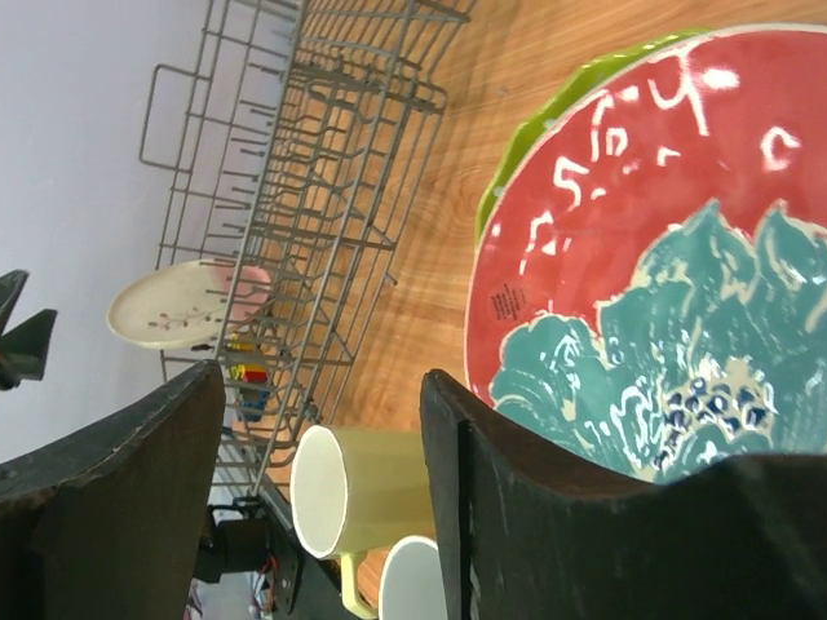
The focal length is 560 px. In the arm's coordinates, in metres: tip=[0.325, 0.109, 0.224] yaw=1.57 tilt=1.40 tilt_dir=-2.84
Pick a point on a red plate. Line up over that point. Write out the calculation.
Red plate: at (744, 122)
Spot straight below the gripper: (672, 415)
Error right in the image ≈ 0.055 m
Error up in the image ≈ 0.100 m
Image right, in the arm's axes = (cos(yaw), sin(yaw)) = (cos(1.57), sin(1.57)) = (0.001, 1.000)
Image up, in the arm's axes = (-sin(yaw), cos(yaw)) = (-1.000, 0.001)
Move = error right * image right + error up * image up = 0.055 * (0.001, 1.000) + 0.100 * (-1.000, 0.001) = (-0.100, 0.055) m
New position = tip + move = (0.325, 0.109) + (-0.100, 0.055) = (0.225, 0.164) m
Distance to move = sqrt((-0.100)^2 + 0.055^2) = 0.114 m
Lined up before moving (within 0.02 m)? 0.114 >= 0.02, so no
